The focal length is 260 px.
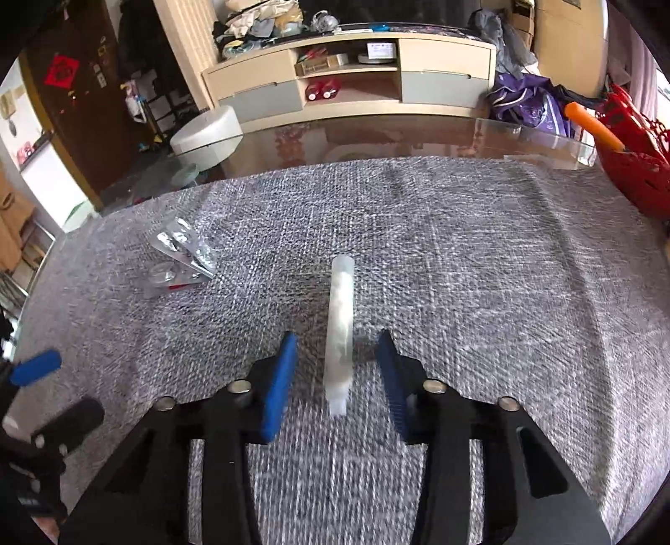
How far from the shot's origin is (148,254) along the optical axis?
0.20 meters

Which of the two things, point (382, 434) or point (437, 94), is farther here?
point (437, 94)

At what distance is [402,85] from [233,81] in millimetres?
855

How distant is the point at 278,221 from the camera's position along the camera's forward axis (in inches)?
7.46

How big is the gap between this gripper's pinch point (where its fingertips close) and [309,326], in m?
0.02

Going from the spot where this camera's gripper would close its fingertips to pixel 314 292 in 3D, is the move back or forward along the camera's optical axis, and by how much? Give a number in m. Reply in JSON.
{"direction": "forward", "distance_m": 0.021}

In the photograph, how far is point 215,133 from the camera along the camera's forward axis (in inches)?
35.24

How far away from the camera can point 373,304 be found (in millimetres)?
140

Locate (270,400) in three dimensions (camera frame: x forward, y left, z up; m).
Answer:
(0.073, 0.020, -0.039)

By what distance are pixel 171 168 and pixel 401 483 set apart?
445 mm

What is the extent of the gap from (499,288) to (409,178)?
0.11 m

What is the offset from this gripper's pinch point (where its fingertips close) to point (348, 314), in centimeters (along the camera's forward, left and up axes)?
(0.2, -0.6, 1.7)

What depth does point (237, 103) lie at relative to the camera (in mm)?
1079

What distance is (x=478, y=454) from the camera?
0.09 meters

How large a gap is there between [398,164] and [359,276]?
0.403 feet

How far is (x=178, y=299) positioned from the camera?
16.3 centimetres

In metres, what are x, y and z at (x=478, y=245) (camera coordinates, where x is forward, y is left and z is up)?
(0.151, -0.095, 0.020)

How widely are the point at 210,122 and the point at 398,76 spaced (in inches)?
36.03

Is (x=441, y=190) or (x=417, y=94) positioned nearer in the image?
(x=441, y=190)

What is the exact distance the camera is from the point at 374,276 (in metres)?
0.15

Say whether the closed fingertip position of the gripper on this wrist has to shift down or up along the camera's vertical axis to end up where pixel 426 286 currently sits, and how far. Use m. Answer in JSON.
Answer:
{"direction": "up", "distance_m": 0.031}

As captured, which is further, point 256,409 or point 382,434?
point 382,434

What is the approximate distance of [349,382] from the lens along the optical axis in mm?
113

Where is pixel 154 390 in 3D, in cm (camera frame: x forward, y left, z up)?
(12.5, 11.7, -7.4)

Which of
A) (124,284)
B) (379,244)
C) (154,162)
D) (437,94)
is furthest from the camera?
(154,162)

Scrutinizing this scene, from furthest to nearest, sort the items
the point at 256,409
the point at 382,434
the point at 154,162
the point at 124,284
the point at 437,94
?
the point at 154,162
the point at 437,94
the point at 124,284
the point at 382,434
the point at 256,409

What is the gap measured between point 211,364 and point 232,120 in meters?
1.21
